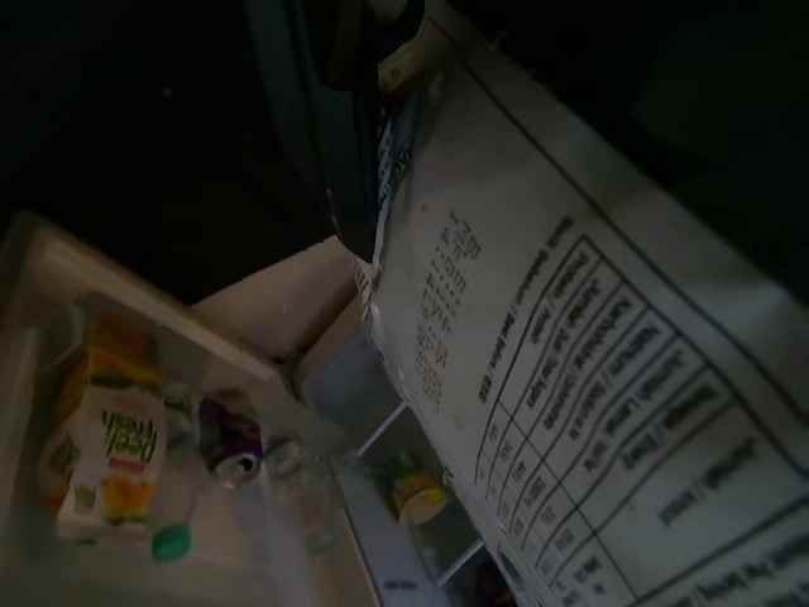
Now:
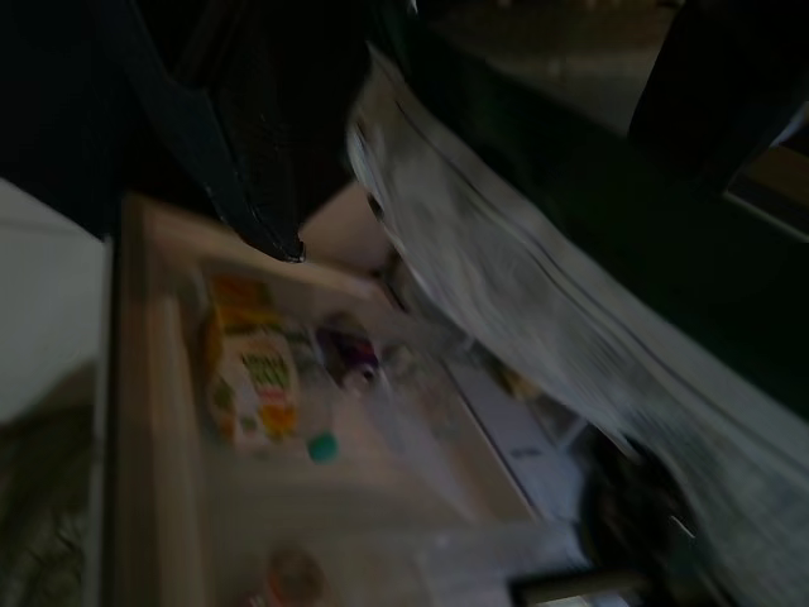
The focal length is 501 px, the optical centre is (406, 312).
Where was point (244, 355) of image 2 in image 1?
[106, 412]
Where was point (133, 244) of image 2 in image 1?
[9, 263]
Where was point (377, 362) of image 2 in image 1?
[260, 451]
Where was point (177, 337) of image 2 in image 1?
[27, 375]
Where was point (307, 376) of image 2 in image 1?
[176, 452]
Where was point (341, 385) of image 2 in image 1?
[213, 471]
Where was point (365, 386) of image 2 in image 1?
[241, 477]
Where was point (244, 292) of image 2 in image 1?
[128, 342]
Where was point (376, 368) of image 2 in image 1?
[257, 458]
